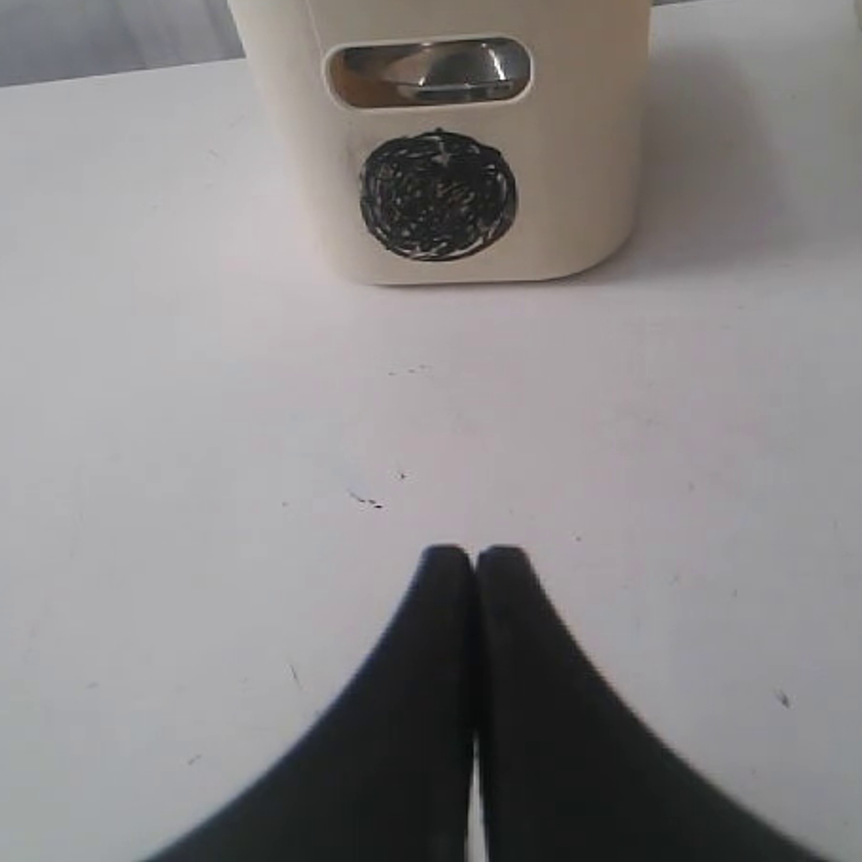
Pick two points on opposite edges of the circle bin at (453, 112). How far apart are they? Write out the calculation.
Physical size ≈ 15.5 cm
Edges: (269, 118), (641, 118)
Size in the image = 641 - 269 = 372 px
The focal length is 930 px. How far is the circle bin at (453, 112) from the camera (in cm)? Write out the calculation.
Distance = focal length * physical size / size in the image = 930 * 15.5 / 372 = 38.8 cm
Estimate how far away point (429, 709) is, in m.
0.079
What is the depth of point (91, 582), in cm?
31.6
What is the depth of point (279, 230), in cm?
49.1
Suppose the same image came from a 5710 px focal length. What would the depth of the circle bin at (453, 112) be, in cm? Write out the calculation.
Distance = focal length * physical size / size in the image = 5710 * 15.5 / 372 = 237.9 cm
